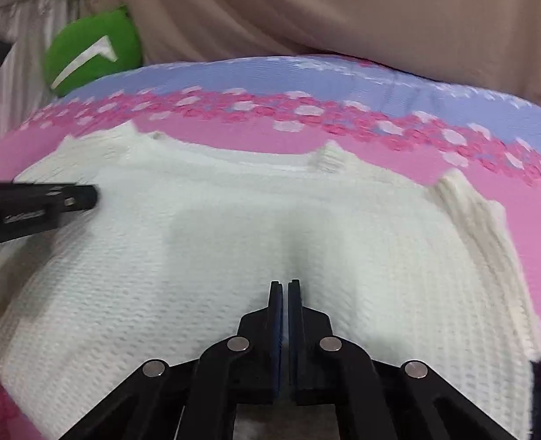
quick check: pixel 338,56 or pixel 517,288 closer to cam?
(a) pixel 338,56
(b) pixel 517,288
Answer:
(b) pixel 517,288
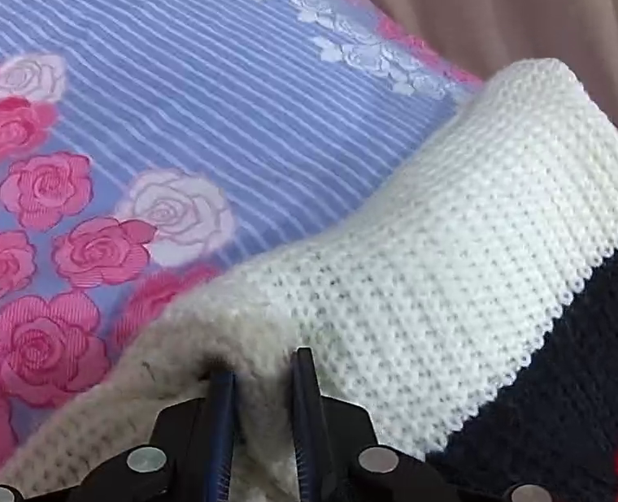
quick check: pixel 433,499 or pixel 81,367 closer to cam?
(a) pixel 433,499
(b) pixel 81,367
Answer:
(a) pixel 433,499
